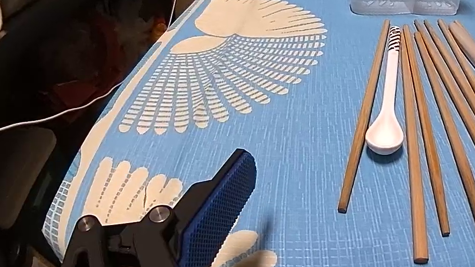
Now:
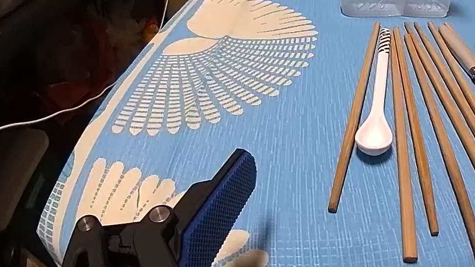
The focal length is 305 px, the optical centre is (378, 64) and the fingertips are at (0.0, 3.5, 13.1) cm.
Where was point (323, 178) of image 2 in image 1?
[333, 178]
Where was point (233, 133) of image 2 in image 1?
[241, 132]
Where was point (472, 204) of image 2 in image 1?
out of view
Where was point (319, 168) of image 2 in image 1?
[329, 167]
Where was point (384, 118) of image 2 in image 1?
[394, 117]
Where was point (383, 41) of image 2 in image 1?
[393, 39]
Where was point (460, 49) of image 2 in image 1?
[471, 47]
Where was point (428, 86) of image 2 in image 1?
[439, 84]
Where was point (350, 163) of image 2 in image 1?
[361, 163]
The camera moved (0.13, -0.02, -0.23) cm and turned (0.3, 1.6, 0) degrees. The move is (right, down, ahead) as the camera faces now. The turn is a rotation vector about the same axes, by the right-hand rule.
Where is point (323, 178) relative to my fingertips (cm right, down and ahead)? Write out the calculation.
In image 1: (333, 178)
Lens distortion: small
With the camera's turn undone = (333, 178) rotated by (-0.3, -1.6, 0) degrees = (324, 180)
Disparity in y = 180 − 178 = 2 px, too small to triangulate
Depth ≈ 16.0 cm
Right of the camera ≈ -3.1 cm
Down from the camera ≈ 6.4 cm
Offset = (right, down, depth) − fingertips = (-3.1, 6.4, 16.0) − (0.0, 3.5, 13.1) = (-3.1, 2.9, 2.9) cm
Is that point where the fingertips would close? no
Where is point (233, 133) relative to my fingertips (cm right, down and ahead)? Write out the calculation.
In image 1: (241, 132)
Lens distortion: too large to triangulate
Depth ≈ 17.9 cm
Right of the camera ≈ -9.5 cm
Down from the camera ≈ 4.5 cm
Offset = (right, down, depth) − fingertips = (-9.5, 4.5, 17.9) − (0.0, 3.5, 13.1) = (-9.5, 1.0, 4.8) cm
Is that point where the fingertips would close? no
